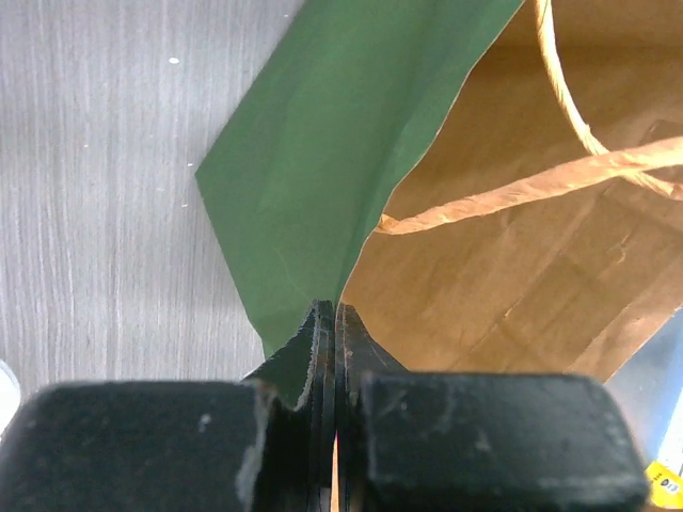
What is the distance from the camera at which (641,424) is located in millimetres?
559

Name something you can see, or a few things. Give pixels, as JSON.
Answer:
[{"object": "paper bag", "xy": [512, 246]}]

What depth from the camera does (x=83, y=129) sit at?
1.064 ft

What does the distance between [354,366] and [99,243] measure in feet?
1.092

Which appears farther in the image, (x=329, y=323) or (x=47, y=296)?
(x=47, y=296)

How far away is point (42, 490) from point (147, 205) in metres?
0.355

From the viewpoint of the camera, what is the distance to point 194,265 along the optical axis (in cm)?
36.9

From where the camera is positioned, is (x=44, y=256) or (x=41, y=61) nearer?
(x=41, y=61)

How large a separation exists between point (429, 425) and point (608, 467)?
0.042ft

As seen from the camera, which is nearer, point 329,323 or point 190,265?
point 329,323

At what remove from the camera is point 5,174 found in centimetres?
31.9

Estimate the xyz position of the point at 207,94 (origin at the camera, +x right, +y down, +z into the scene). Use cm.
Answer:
(-11.0, -13.4, 33.9)

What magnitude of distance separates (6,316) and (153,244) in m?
0.131

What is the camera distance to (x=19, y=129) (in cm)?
31.5

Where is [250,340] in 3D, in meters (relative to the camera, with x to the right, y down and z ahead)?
(-0.088, 0.078, 0.398)

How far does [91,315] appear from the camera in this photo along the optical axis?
359 mm

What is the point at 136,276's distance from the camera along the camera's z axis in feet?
1.181

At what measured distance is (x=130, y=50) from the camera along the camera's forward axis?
0.319 metres
